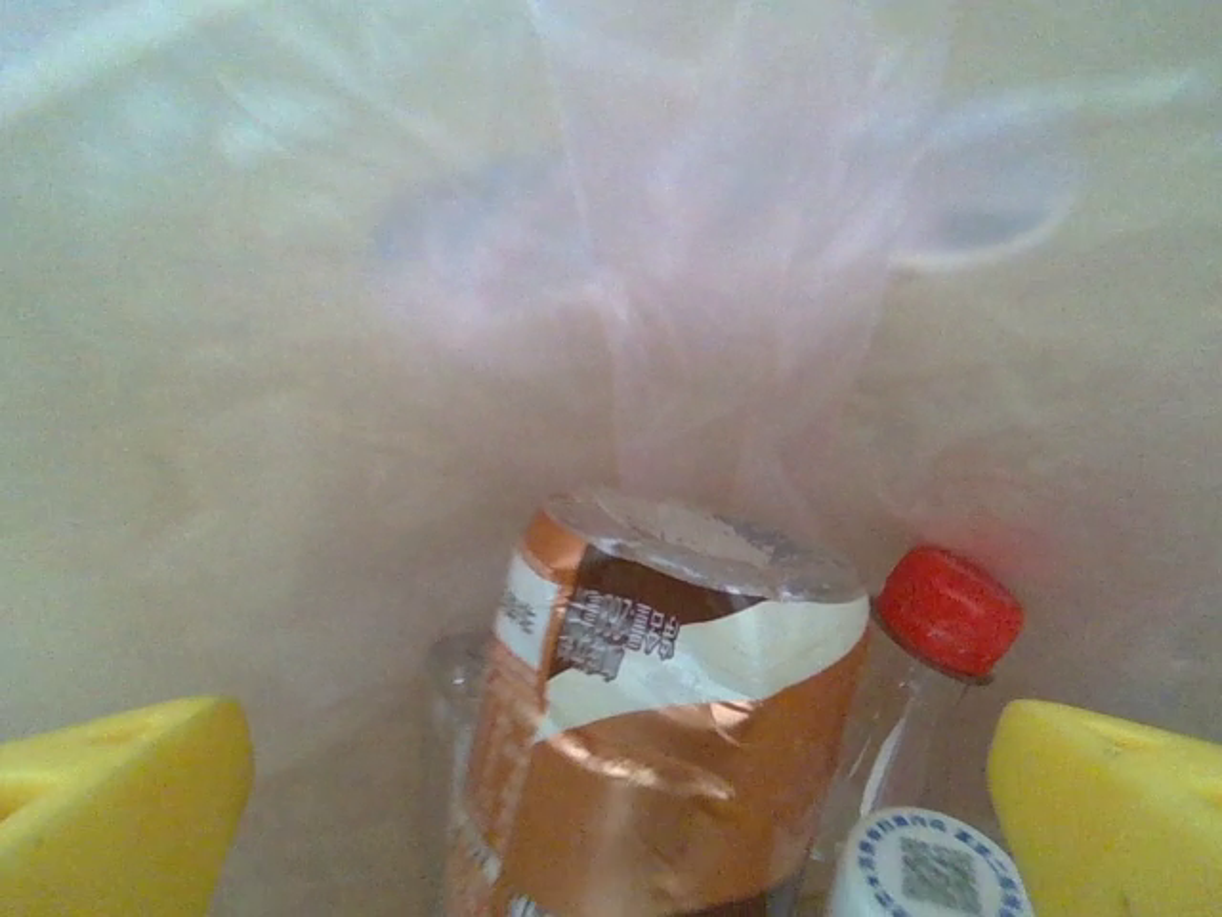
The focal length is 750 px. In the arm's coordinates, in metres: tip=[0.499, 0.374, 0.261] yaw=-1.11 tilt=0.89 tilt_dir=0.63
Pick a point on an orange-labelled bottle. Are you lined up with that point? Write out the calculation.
Orange-labelled bottle: pixel (669, 746)
Going straight down, the gripper lands at: (634, 736)
Error right in the picture ≈ 0.005 m
Error up in the picture ≈ -0.001 m
Picture right, in the arm's axes = (cos(yaw), sin(yaw)) = (cos(-1.11), sin(-1.11)) = (0.445, -0.896)
Picture up, in the arm's axes = (-sin(yaw), cos(yaw)) = (0.896, 0.445)
Move = error right · picture right + error up · picture up = 0.005 · (0.445, -0.896) + (-0.001) · (0.896, 0.445) = (0.001, -0.005) m
New position = tip + move = (0.499, 0.374) + (0.001, -0.005) = (0.500, 0.369) m
Length of the move = √(0.001² + (-0.005)²) = 0.005 m
Lined up (within 0.02 m)? 0.005 < 0.02, so yes
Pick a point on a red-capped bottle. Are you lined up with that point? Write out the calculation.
Red-capped bottle: pixel (949, 616)
Going straight down, the gripper lands at: (634, 736)
Error right in the picture ≈ 0.059 m
Error up in the picture ≈ 0.029 m
Picture right, in the arm's axes = (cos(yaw), sin(yaw)) = (cos(-1.11), sin(-1.11)) = (0.445, -0.896)
Picture up, in the arm's axes = (-sin(yaw), cos(yaw)) = (0.896, 0.445)
Move = error right · picture right + error up · picture up = 0.059 · (0.445, -0.896) + 0.029 · (0.896, 0.445) = (0.052, -0.040) m
New position = tip + move = (0.499, 0.374) + (0.052, -0.040) = (0.551, 0.334) m
Length of the move = √(0.052² + (-0.040)²) = 0.066 m
Lined up (within 0.02 m)? 0.066 ≥ 0.02, so no
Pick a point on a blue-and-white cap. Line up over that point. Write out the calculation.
Blue-and-white cap: pixel (936, 870)
Going straight down, the gripper lands at: (634, 736)
Error right in the picture ≈ 0.041 m
Error up in the picture ≈ -0.018 m
Picture right, in the arm's axes = (cos(yaw), sin(yaw)) = (cos(-1.11), sin(-1.11)) = (0.445, -0.896)
Picture up, in the arm's axes = (-sin(yaw), cos(yaw)) = (0.896, 0.445)
Move = error right · picture right + error up · picture up = 0.041 · (0.445, -0.896) + (-0.018) · (0.896, 0.445) = (0.002, -0.045) m
New position = tip + move = (0.499, 0.374) + (0.002, -0.045) = (0.501, 0.329) m
Length of the move = √(0.002² + (-0.045)²) = 0.045 m
Lined up before moving (within 0.02 m)? 0.045 ≥ 0.02, so no
